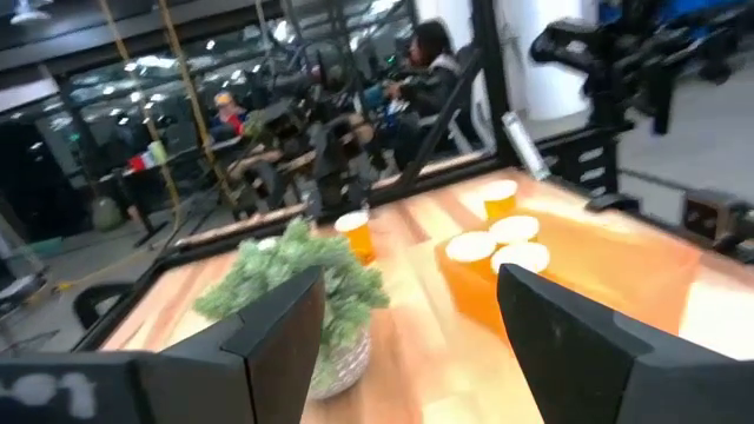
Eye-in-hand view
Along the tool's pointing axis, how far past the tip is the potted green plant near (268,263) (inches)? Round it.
Something like 7 inches.
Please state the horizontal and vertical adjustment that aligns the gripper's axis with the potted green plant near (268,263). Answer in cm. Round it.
You'd move 10 centimetres left and 8 centimetres down.
